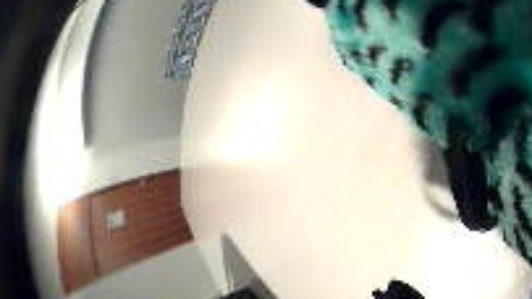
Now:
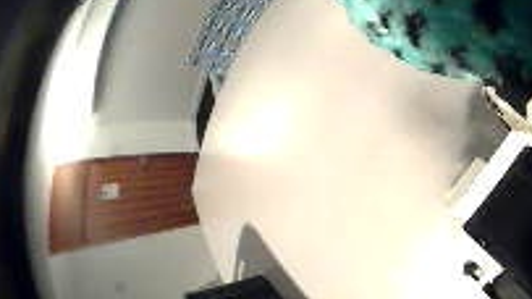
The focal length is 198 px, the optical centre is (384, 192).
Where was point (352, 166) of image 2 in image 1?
[305, 152]
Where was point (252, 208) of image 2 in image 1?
[230, 217]
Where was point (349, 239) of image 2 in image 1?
[319, 247]
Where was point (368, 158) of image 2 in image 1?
[320, 138]
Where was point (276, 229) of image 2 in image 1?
[252, 238]
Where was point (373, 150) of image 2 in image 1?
[324, 126]
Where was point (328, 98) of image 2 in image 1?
[273, 74]
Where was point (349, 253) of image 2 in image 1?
[322, 263]
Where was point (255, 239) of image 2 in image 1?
[239, 251]
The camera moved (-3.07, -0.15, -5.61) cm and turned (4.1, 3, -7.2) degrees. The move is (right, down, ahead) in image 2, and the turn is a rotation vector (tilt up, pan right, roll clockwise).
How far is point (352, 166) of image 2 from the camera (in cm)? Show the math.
Same point in image 1: (305, 152)
Lens distortion: small
Corrected for the turn = (305, 152) rotated by (-4.1, -3, 7.2) degrees = (299, 156)
Parallax in x = 299 - 352 = -53 px
Pixels from centre = 299 - 384 = -85 px
Depth = (focal length * move right - pixels from centre * move ahead) / parallax = (198 * (-3.07) - (-85) * (-5.61)) / (-53) = (-607.86 - 476.85) / (-53) = -1084.71 / (-53) = 20.5 cm
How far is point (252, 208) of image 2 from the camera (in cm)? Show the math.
Same point in image 1: (230, 217)
Lens distortion: too large to triangulate
Depth: about 29.0 cm
